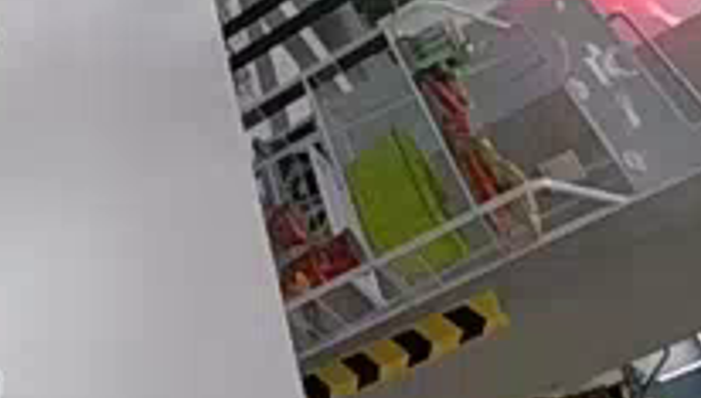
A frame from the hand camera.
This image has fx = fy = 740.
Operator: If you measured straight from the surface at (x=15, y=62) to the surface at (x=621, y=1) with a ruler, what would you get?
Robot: 2860 millimetres or so.
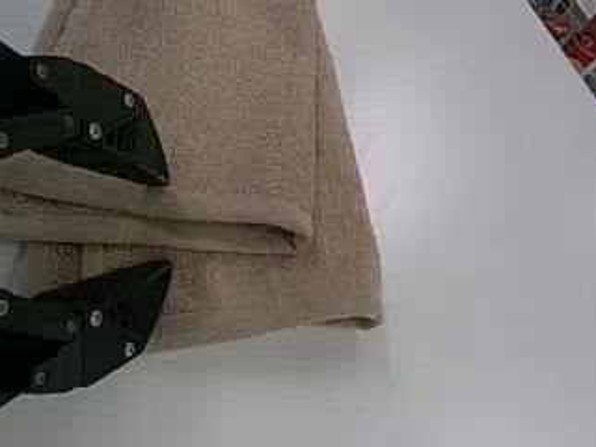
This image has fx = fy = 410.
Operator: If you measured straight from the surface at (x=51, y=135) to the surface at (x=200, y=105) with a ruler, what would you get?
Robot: 124 millimetres or so.
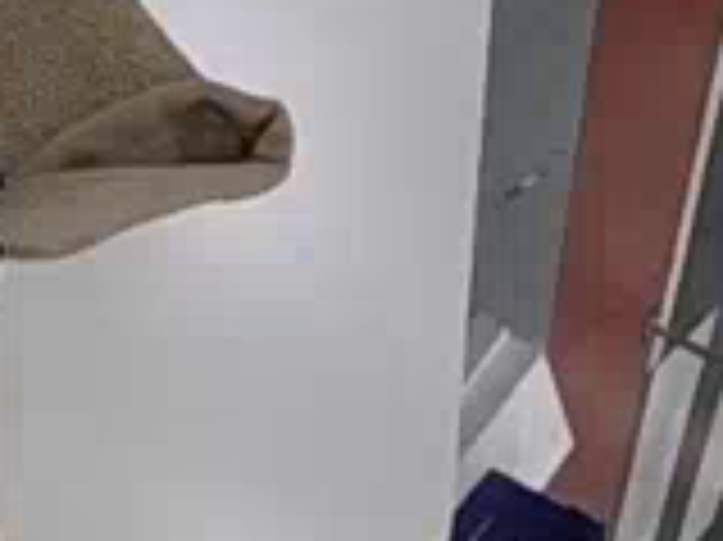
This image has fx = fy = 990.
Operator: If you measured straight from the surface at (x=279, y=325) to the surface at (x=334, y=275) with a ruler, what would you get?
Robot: 50 millimetres or so.
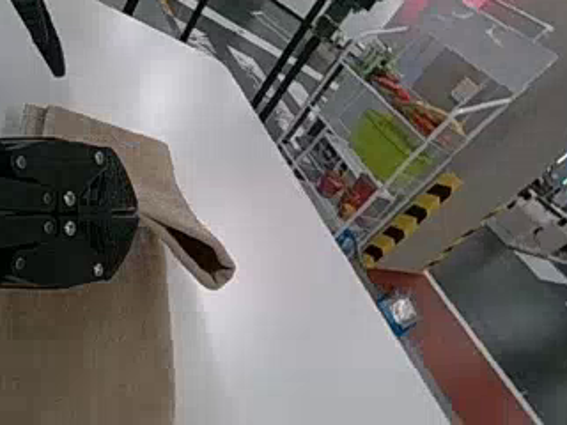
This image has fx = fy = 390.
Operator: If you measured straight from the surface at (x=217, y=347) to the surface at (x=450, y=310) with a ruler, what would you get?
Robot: 3034 millimetres or so.
